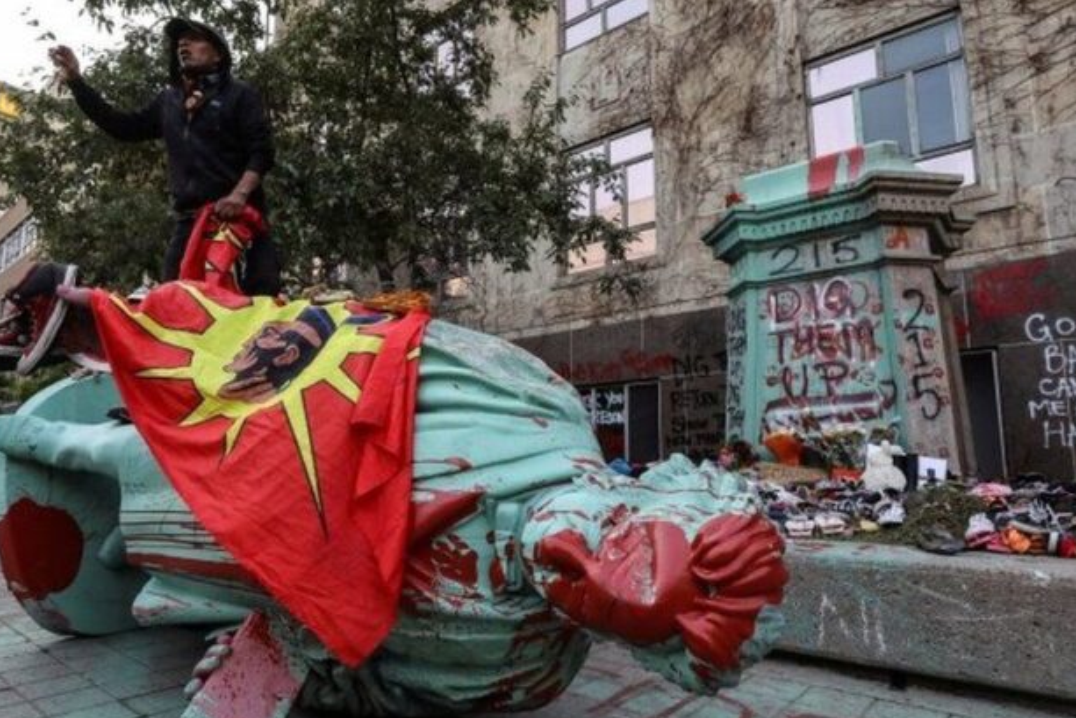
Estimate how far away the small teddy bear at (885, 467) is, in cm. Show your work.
Edge pixels: (882, 440), (882, 493)
True span: about 34.5 cm
Span in pixels = 493 - 440 = 53 px
Focal length: about 710 px
Distance = focal length * true span / span in pixels = 710 * 34.5 / 53 = 462.2 cm
